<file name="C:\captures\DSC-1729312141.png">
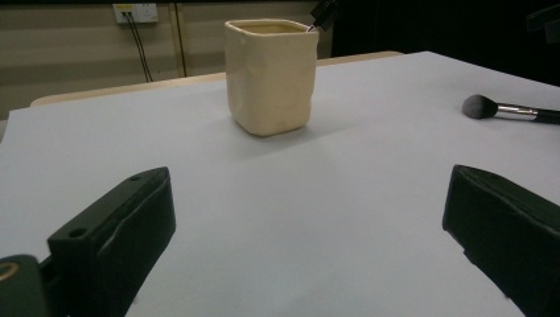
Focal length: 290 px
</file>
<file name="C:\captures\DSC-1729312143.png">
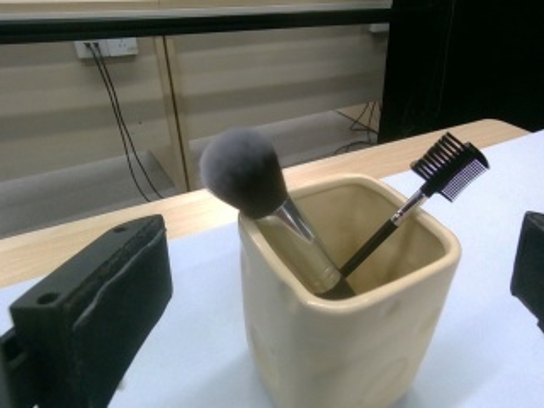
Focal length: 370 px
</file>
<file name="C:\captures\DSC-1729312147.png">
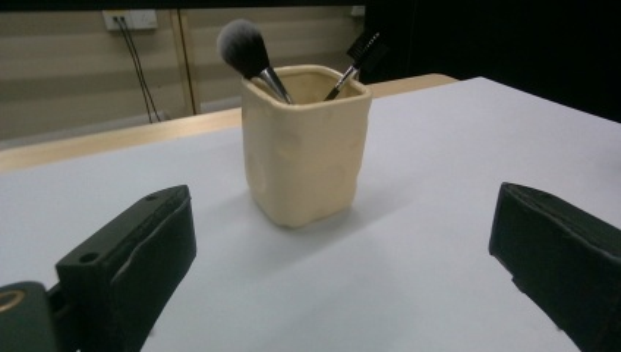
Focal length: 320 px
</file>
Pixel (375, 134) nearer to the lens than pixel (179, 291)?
no
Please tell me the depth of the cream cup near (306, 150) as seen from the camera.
21.7 cm
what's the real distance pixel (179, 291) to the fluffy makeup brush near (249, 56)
16.7 cm
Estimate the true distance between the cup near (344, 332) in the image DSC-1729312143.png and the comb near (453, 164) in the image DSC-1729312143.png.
8.9 cm
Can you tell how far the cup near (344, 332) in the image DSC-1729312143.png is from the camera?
13.1 cm
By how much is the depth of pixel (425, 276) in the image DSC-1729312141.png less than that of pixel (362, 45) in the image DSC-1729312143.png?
147.3 cm
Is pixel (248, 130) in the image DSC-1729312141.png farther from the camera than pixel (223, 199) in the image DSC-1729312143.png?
yes
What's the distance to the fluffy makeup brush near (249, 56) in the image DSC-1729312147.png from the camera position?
22.2 cm
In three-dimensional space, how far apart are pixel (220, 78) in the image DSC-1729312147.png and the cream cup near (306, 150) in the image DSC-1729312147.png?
141.8 cm
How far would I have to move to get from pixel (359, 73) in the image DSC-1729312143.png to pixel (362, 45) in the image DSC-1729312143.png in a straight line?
13.4 cm
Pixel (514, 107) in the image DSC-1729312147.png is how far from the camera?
51.8 cm
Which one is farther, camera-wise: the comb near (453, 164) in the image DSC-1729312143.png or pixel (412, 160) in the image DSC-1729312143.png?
pixel (412, 160) in the image DSC-1729312143.png
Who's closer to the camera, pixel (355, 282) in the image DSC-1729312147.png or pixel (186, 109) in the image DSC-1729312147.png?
pixel (355, 282) in the image DSC-1729312147.png
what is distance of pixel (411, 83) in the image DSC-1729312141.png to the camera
49.5 cm
